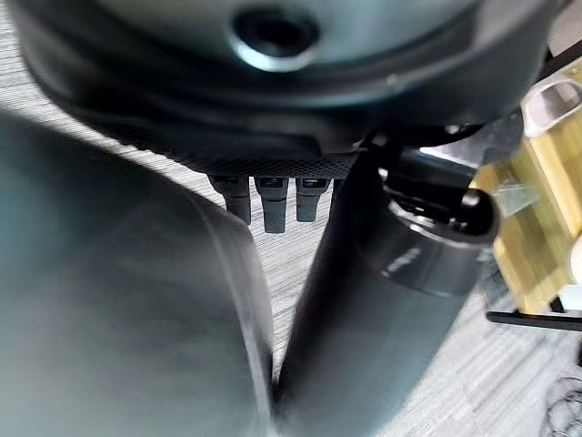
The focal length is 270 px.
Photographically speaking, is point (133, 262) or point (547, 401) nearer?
point (133, 262)

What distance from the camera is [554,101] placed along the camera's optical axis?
0.583 metres

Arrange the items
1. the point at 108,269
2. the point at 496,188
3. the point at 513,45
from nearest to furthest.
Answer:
the point at 513,45
the point at 108,269
the point at 496,188

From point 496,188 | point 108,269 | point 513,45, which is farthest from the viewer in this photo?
point 496,188

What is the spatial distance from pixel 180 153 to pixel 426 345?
74mm

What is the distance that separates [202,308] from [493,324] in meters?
0.979

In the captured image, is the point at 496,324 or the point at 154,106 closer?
the point at 154,106

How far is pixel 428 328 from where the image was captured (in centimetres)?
5.8

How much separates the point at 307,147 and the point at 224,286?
0.058m

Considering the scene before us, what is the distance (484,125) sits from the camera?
2.11 inches

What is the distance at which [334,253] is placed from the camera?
0.063 metres

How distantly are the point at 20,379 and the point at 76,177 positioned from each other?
0.072 meters

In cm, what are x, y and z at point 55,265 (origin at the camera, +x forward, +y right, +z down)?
(7.9, -7.2, 1.0)

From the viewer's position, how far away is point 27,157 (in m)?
0.086

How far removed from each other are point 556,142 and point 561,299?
416mm

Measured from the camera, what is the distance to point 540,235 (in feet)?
2.417

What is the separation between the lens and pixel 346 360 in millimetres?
65

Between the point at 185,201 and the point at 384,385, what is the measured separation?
0.270 feet

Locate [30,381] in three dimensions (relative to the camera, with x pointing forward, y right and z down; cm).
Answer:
(9.5, -9.6, 5.3)

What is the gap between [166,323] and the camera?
8.7 cm

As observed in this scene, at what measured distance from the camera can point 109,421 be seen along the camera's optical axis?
0.102 meters

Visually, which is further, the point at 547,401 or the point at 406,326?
the point at 547,401

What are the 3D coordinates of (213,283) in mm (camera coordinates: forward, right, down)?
(95, -31, 19)
